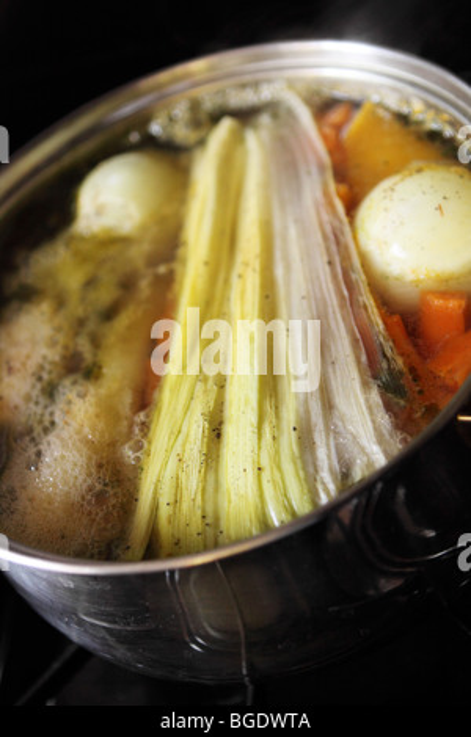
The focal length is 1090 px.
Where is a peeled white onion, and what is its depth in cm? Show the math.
Position in the image: (131, 193)
Edge pixels: (76, 217), (184, 173)
Span in the image = √((184 − 76)² + (217 − 173)²) = 117 px
Actual span ≈ 6.3 cm
Depth = focal length × actual span / span in the image = 1090 × 6.3 / 117 = 58.7 cm
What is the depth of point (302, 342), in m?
0.486
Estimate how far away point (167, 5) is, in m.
0.749
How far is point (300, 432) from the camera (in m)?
0.460
